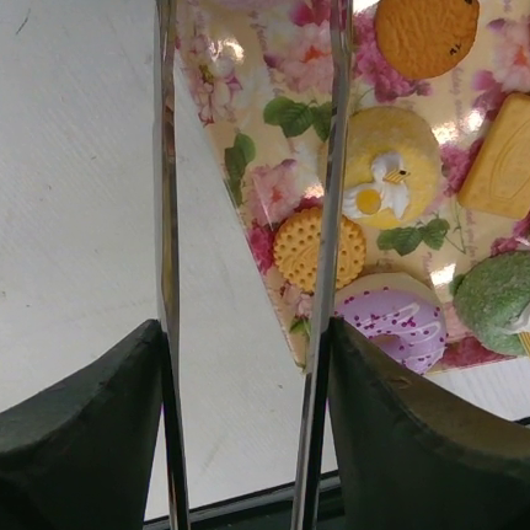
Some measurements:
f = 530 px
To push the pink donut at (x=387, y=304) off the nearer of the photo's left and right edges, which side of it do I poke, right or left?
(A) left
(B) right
(A)

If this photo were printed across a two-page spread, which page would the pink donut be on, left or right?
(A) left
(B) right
(B)

